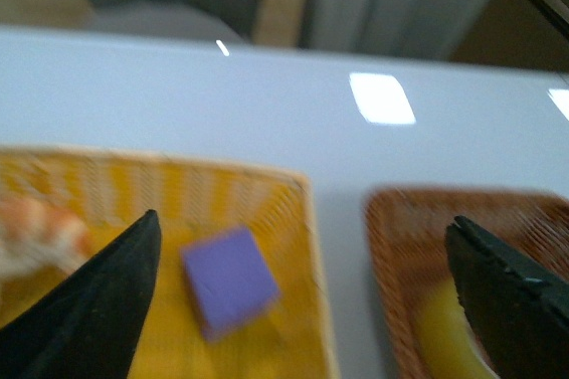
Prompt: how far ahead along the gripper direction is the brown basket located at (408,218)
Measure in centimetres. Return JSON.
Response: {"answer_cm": 21.4}

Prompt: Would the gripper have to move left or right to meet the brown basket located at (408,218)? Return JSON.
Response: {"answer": "right"}

